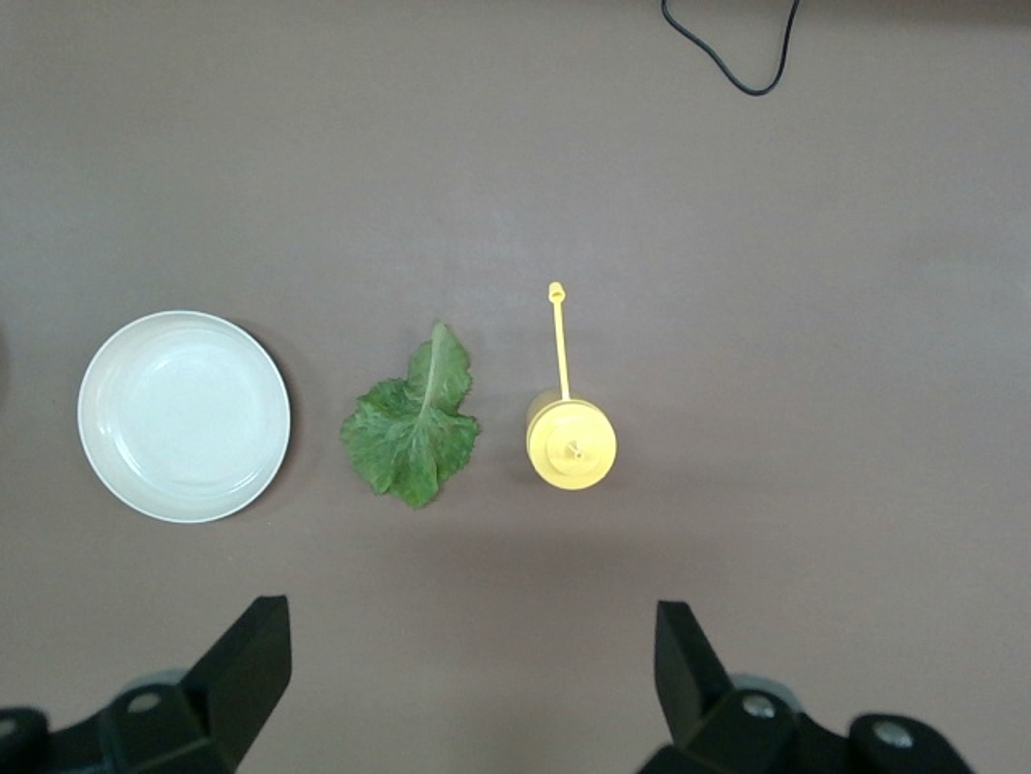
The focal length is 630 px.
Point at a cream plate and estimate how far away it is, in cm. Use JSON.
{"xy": [184, 403], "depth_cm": 59.3}
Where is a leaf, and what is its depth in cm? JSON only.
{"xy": [406, 436], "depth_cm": 58.1}
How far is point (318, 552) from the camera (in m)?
0.608
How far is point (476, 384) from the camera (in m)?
0.598
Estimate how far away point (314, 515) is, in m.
0.606
